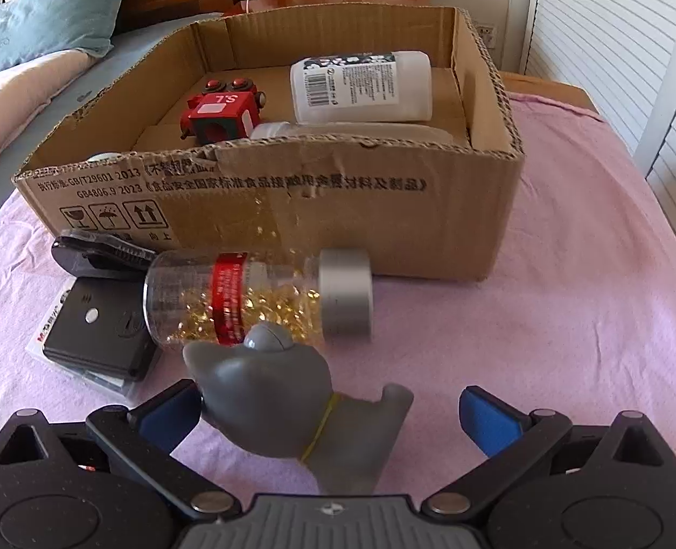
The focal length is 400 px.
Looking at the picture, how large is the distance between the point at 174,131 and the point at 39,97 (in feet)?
2.11

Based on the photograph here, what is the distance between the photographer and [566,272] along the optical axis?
0.629ft

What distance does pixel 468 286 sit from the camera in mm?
190

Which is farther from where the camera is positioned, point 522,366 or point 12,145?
point 12,145

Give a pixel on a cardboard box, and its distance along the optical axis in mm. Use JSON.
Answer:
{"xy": [292, 204], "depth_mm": 161}

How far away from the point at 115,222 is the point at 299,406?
14.2 centimetres

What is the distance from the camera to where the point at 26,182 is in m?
0.16

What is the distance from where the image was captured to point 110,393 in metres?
0.16

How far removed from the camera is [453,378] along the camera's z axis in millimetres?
163

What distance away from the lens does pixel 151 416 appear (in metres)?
0.10

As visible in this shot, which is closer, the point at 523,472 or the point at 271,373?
the point at 523,472

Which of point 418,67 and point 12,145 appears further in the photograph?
point 12,145

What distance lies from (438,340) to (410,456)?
0.05 m

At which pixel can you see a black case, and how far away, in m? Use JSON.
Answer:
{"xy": [92, 333], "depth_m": 0.165}

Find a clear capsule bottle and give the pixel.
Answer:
(259, 301)

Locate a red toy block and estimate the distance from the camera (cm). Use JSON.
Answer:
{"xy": [222, 113], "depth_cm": 22.7}

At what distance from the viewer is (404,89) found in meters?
0.21

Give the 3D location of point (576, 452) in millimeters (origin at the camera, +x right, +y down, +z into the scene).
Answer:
(56, 41, 75)

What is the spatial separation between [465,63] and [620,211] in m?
0.15

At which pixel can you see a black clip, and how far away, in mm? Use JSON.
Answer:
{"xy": [98, 253], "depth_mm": 181}

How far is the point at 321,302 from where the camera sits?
14.8 centimetres

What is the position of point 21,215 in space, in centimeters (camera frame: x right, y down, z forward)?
(-27.6, -5.6, 26.9)

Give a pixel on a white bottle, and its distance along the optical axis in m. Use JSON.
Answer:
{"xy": [362, 86], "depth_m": 0.217}
